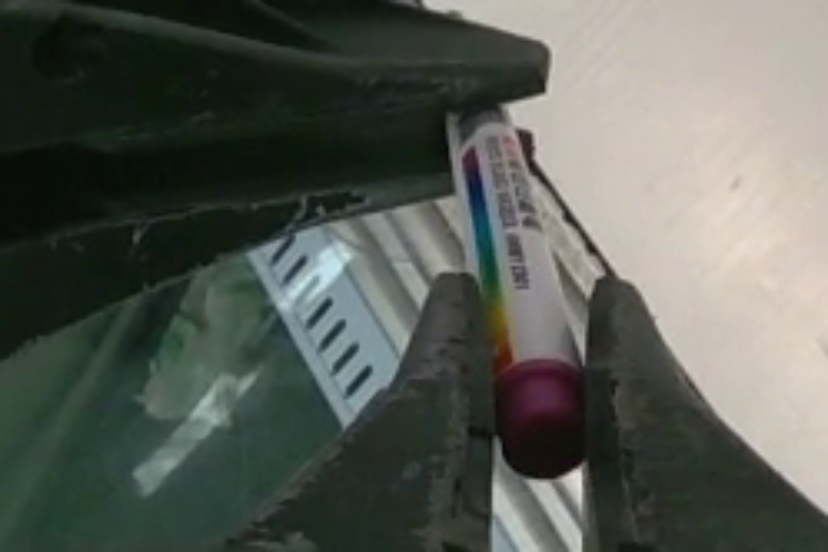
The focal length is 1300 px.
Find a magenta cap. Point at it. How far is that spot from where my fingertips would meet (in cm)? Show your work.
Where the fingertips would meet: at (549, 293), depth ≈ 14.9 cm
Magenta cap: at (543, 394), depth ≈ 12.2 cm
Ahead = object depth - fingertip depth = 12.2 - 14.9 = -2.7 cm
Right of the fingertips ≈ 0.0 cm
Down from the fingertips ≈ 0.6 cm
Distance = sqrt(ahead^2 + right^2 + down^2) = sqrt((-2.7)^2 + 0.0^2 + 0.6^2) = 2.8 cm
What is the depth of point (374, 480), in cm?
8.9
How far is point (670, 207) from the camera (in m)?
0.425
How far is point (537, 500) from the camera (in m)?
0.447
